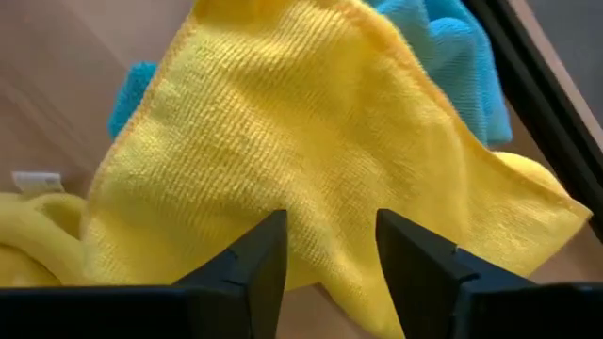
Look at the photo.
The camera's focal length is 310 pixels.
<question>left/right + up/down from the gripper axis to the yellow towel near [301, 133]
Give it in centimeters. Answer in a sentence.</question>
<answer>The sideways and vertical offset from the gripper's axis to the yellow towel near [301, 133] is 1.2 cm to the left and 2.9 cm up.</answer>
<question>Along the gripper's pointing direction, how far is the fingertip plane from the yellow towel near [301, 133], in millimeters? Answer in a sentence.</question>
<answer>Along the tool axis, the yellow towel near [301, 133] sits beyond the tool tip by 15 mm.</answer>
